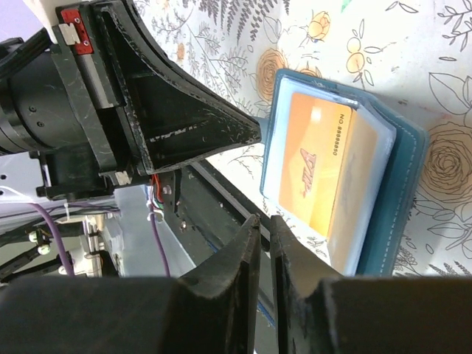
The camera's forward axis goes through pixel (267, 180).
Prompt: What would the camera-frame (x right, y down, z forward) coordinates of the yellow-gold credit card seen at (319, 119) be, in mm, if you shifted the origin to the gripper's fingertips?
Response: (34, -56, 50)

